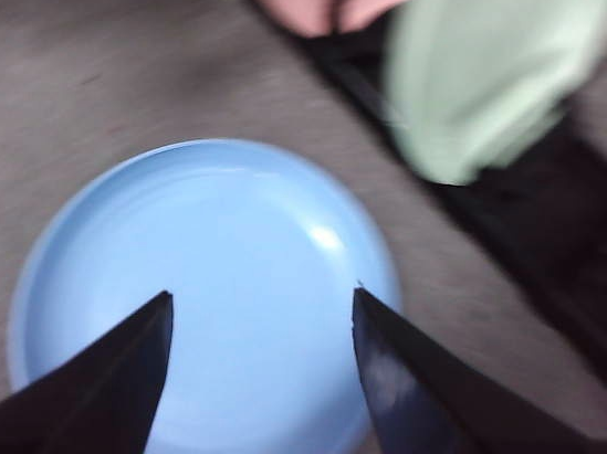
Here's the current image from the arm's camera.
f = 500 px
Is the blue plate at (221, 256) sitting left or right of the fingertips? left
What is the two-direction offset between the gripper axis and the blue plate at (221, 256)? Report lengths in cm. left 2.5, down 7.4
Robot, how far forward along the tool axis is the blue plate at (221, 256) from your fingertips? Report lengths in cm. 15.8
